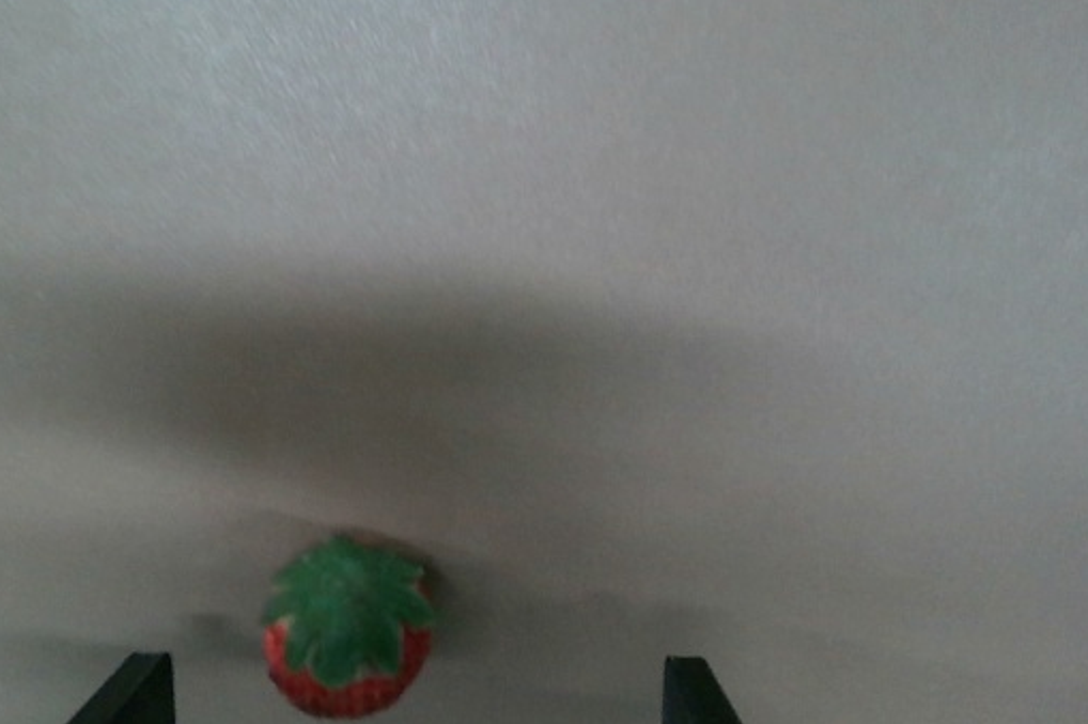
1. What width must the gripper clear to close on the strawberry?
approx. 1.2 inches
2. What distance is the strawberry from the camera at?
approx. 5.8 inches
